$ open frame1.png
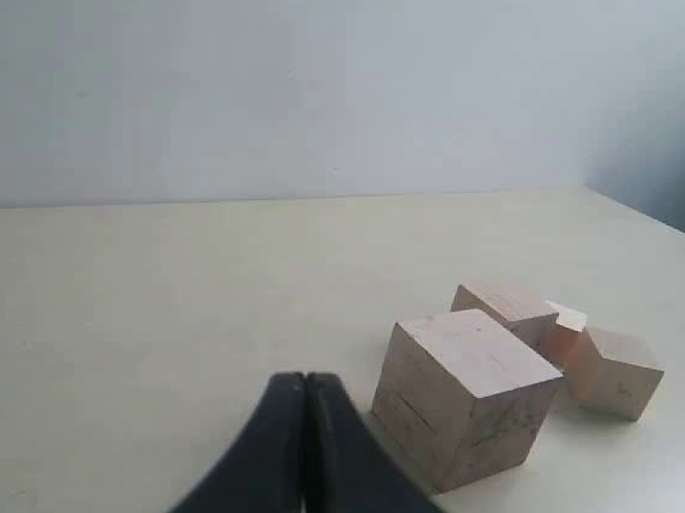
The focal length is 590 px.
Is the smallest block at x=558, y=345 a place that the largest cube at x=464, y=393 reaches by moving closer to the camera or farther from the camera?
farther
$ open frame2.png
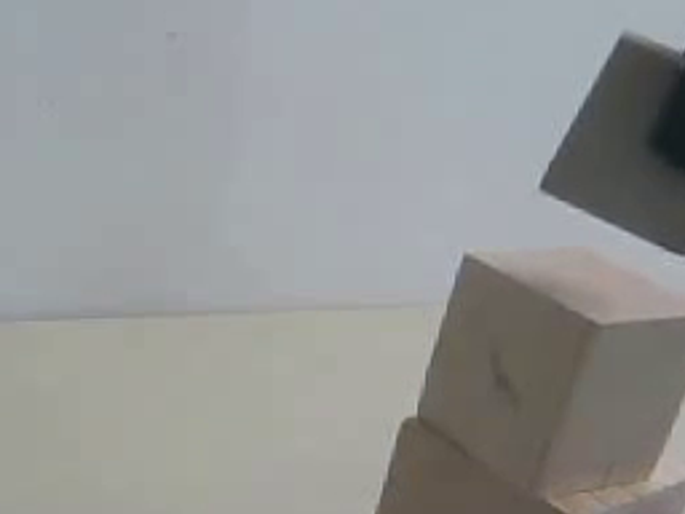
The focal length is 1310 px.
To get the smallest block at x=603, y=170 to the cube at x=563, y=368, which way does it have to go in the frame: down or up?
down
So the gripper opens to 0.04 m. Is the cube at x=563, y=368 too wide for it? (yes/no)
yes
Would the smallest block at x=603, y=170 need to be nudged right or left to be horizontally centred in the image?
left
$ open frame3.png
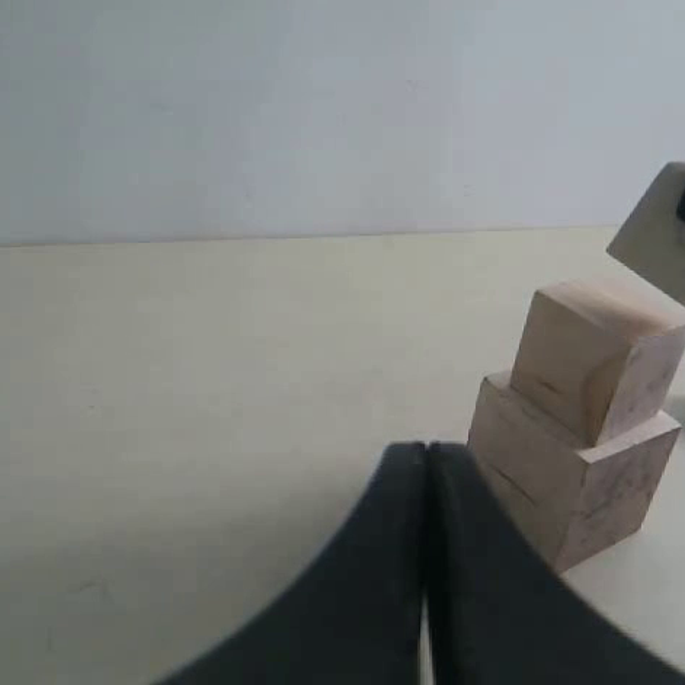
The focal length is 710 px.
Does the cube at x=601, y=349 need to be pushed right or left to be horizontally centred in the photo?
left
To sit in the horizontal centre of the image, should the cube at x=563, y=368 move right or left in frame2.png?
left
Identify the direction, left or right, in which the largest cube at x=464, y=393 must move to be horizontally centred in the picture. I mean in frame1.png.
left
